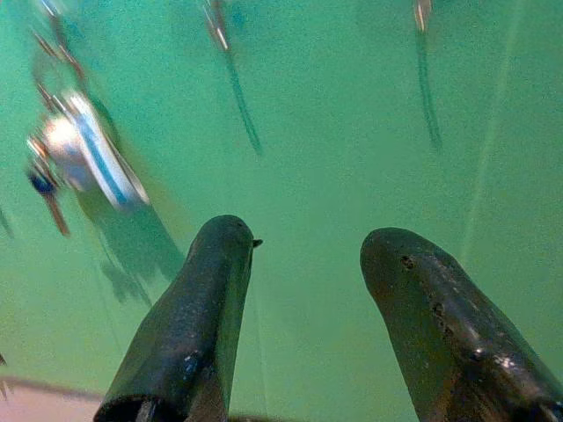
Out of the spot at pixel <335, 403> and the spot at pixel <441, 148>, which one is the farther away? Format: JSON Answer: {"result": "spot at pixel <335, 403>"}
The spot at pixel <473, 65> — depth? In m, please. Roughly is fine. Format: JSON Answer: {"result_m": 0.16}
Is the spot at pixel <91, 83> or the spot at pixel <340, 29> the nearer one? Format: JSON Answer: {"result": "spot at pixel <340, 29>"}
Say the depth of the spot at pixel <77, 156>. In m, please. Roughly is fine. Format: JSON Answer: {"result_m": 0.20}
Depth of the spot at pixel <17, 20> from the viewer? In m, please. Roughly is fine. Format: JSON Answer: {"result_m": 0.20}
